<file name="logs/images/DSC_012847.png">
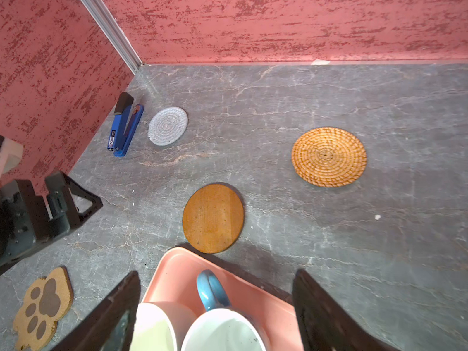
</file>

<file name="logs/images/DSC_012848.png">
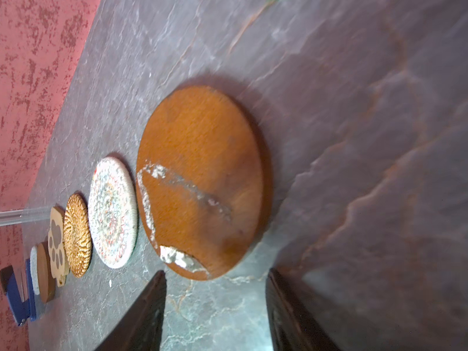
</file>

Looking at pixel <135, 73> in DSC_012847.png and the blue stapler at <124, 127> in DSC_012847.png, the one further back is pixel <135, 73> in DSC_012847.png.
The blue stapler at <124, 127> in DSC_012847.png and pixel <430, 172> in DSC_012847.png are 57 cm apart.
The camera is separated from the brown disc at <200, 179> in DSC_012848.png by 11 cm.
